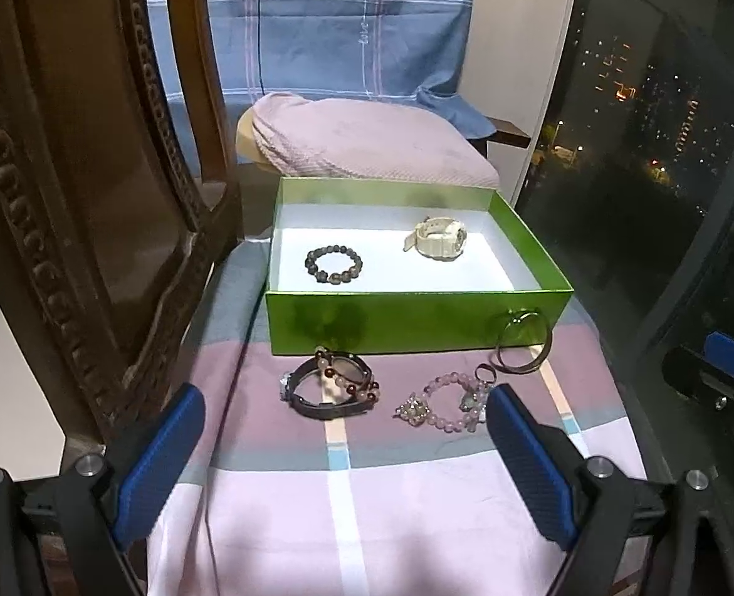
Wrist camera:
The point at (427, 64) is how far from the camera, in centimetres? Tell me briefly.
The point at (427, 64) sits 93.1 centimetres from the camera.

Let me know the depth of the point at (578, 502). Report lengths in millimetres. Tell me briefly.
The depth of the point at (578, 502) is 65 millimetres.

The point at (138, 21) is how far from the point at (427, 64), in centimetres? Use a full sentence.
The direct distance between the point at (427, 64) and the point at (138, 21) works out to 96.7 centimetres.

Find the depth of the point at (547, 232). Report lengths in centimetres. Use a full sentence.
From where the picture was taken, the point at (547, 232) is about 121.1 centimetres away.

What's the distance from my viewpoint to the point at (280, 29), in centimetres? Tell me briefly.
The depth of the point at (280, 29) is 81.3 centimetres.

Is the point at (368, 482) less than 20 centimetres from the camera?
No.

